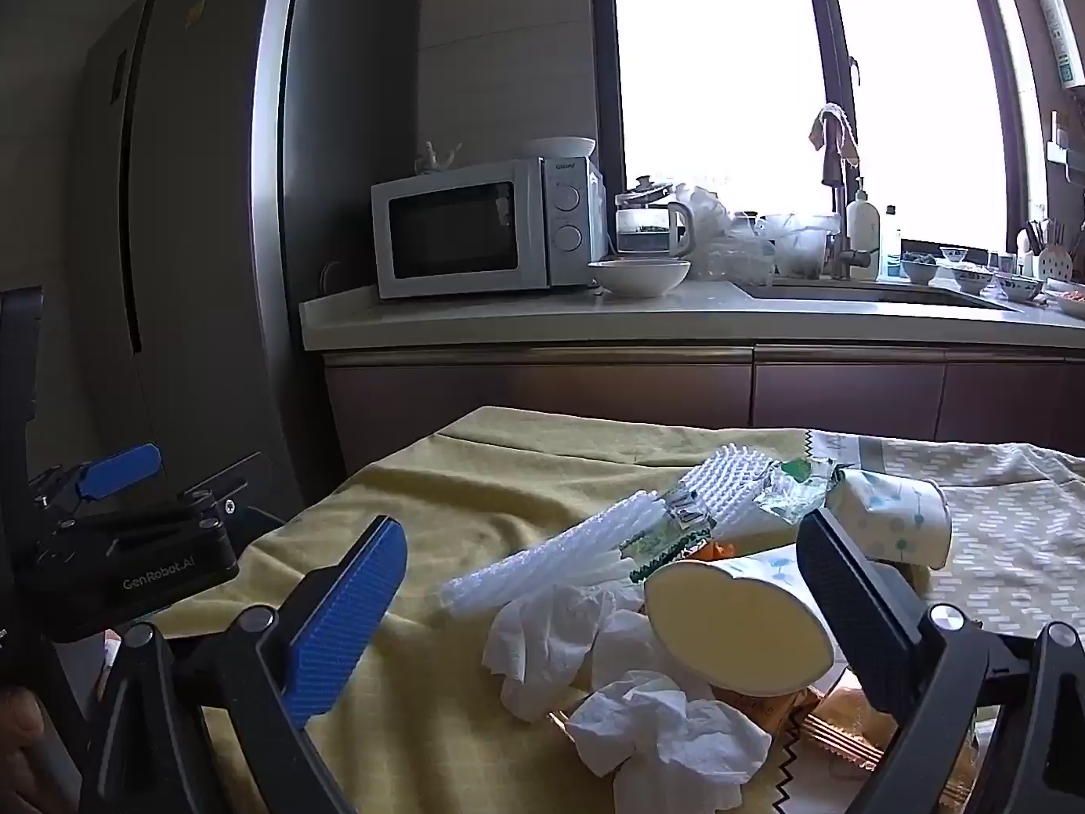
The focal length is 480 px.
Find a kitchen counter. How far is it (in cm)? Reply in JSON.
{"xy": [674, 318], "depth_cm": 66.8}
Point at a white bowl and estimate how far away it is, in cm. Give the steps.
Pixel: (638, 273)
Opposite edges: (594, 278), (685, 278)
Apparent size = 685 − 594 = 91 px
True size ≈ 15.9 cm
Depth = focal length × true size / apparent size = 480 × 15.9 / 91 = 83.9 cm
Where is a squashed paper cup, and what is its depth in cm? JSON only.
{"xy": [732, 627], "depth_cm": 16.5}
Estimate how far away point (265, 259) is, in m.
0.643
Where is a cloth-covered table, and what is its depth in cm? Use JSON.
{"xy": [406, 721], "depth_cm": 16.8}
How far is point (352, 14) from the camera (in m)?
0.727
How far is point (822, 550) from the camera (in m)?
0.092
